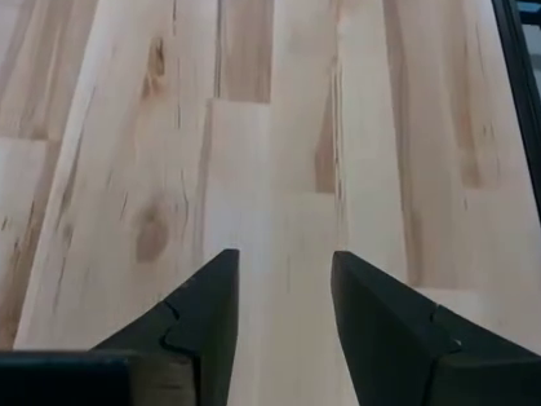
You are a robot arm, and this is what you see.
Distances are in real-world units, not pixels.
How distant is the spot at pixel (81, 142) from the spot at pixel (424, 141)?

About 22.5 centimetres

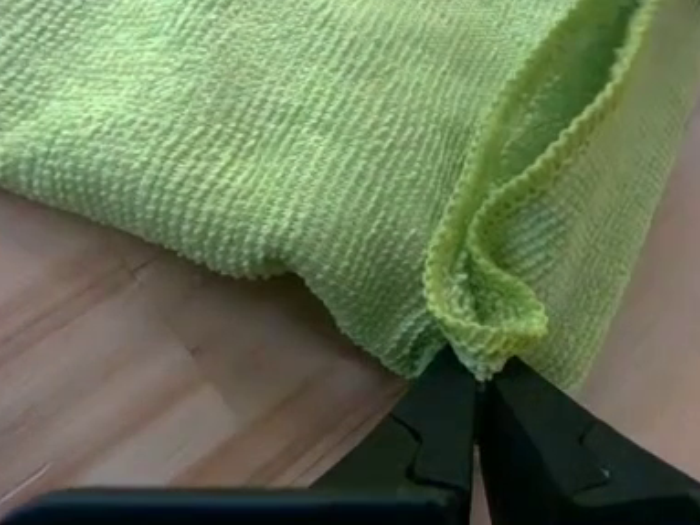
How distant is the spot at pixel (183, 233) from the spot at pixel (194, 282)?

About 1.0 centimetres

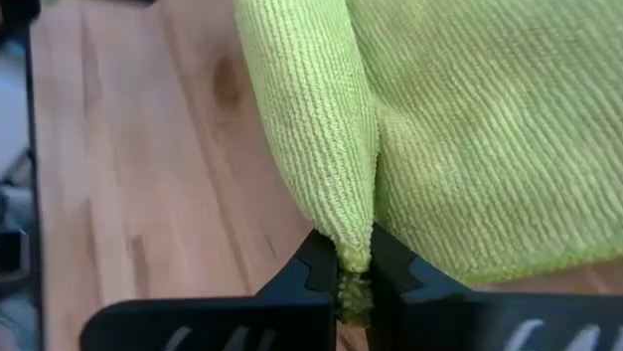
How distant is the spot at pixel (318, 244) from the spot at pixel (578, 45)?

About 9.3 centimetres

